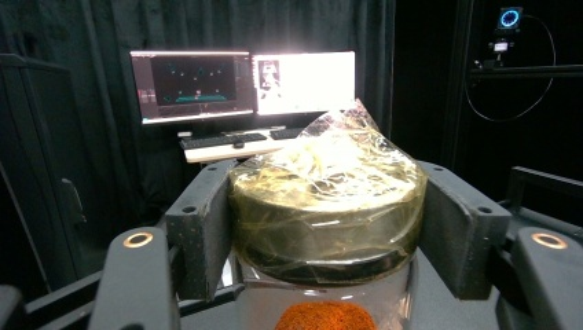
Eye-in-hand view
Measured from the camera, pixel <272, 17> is 1.94 m away.
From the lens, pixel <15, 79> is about 1.06 m away.
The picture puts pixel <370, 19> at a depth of 2.21 m.
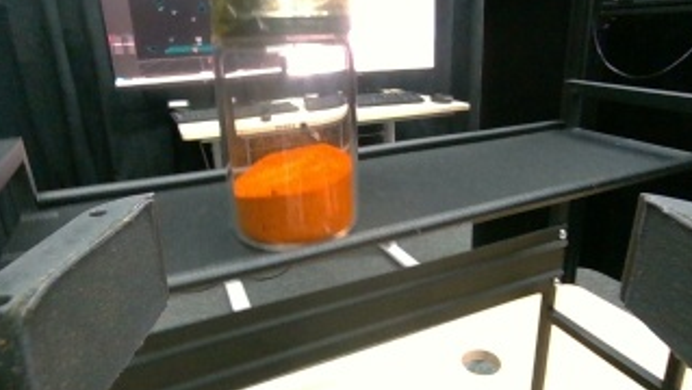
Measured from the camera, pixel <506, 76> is 1.47 m away.
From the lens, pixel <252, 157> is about 0.19 m away.
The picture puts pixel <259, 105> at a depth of 0.18 m.
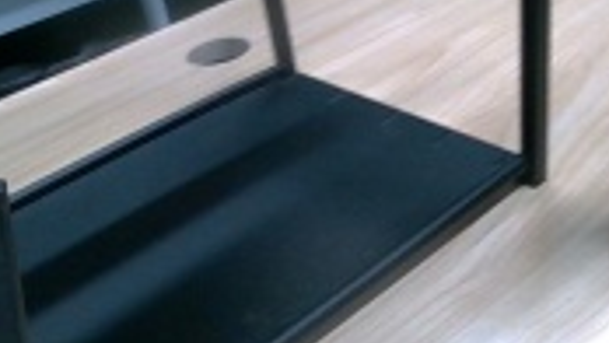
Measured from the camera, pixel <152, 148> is 0.39 m away.
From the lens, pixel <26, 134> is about 0.44 m away.
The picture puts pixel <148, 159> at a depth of 0.38 m.
